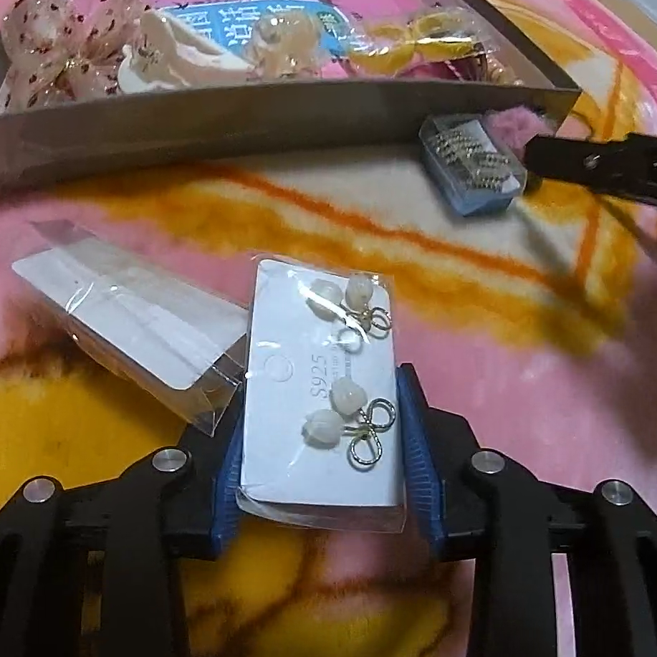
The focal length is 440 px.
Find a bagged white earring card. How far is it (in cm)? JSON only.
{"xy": [320, 403], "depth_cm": 10.2}
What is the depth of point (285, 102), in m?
0.16
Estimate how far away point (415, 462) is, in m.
0.08
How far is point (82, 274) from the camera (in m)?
0.11
